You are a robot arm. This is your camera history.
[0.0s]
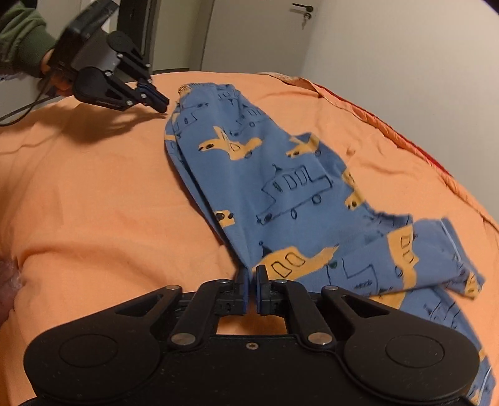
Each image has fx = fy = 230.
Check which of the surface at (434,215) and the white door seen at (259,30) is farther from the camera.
white door seen at (259,30)

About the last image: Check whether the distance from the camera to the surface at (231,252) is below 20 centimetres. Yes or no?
Yes.

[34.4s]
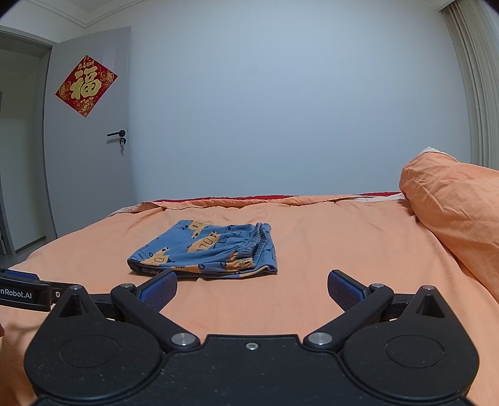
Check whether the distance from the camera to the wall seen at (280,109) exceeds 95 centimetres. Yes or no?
Yes.

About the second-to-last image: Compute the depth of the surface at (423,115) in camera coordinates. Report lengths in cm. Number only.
107.5

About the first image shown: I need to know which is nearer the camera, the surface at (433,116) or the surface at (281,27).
surface at (433,116)

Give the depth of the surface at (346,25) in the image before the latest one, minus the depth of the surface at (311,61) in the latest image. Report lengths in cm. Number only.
-31.4

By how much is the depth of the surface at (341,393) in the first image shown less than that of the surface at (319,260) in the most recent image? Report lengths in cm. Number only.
33.2

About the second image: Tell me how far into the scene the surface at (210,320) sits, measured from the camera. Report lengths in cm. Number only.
24.6

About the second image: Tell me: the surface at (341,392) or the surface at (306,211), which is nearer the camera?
surface at (341,392)

